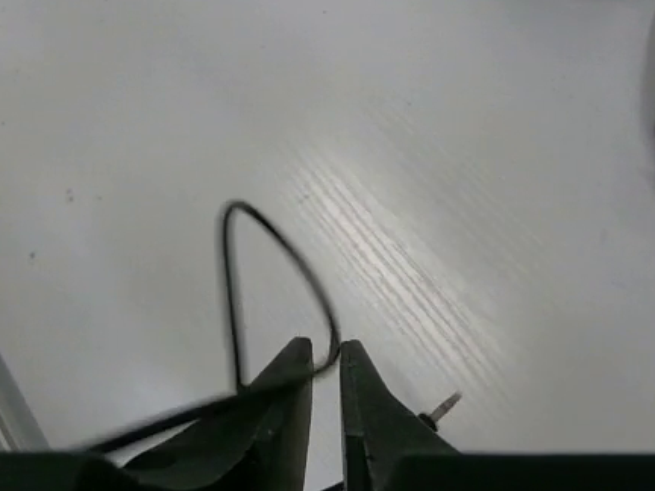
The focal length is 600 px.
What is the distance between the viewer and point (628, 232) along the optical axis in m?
0.261

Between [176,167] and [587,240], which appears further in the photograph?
[176,167]

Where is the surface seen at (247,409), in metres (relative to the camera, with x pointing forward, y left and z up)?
(0.095, 0.013, -0.026)

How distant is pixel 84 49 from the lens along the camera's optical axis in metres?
0.379

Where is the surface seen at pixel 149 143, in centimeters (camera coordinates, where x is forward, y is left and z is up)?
(34.5, 10.1, 5.8)

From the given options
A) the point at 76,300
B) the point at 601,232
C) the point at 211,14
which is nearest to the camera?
the point at 601,232

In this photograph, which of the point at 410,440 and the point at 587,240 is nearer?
the point at 410,440

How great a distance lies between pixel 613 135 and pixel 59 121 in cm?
31.0

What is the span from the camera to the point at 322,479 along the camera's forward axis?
0.868ft

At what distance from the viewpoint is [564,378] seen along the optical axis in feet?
0.821

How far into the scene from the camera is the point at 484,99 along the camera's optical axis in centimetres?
29.8

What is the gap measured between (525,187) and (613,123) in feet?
0.167

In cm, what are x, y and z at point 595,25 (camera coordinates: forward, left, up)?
(29.4, -13.3, 10.9)

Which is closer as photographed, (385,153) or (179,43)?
(385,153)

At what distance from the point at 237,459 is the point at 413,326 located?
0.208m

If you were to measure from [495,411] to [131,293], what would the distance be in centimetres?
19.5

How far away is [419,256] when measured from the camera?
283mm

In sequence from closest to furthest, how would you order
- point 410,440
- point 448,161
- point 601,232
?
point 410,440 → point 601,232 → point 448,161

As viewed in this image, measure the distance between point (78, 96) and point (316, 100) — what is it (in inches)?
6.00

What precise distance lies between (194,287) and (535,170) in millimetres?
179

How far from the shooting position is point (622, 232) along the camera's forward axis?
26.2 centimetres

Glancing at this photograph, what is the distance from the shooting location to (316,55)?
1.090 feet

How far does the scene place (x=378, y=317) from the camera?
28.0 centimetres
